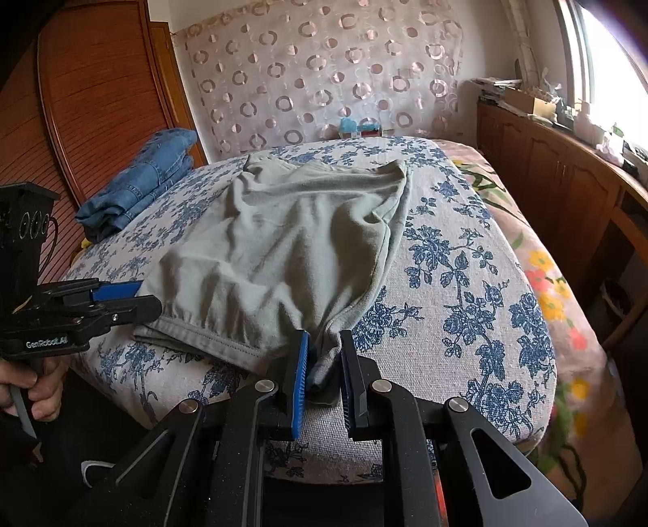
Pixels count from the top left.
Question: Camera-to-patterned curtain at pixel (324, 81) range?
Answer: Approx. 1.534 m

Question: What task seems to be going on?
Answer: Folding clothes

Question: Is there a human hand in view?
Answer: Yes, part of a hand is visible at the left edge.

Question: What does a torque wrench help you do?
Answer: It lets you tighten a bolt to a specific torque.

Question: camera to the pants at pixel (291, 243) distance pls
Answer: Approx. 0.192 m

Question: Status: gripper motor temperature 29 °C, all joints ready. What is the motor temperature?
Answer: 29 °C

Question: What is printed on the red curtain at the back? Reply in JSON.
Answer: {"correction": "the curtain is pale beige, not red", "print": "circles"}

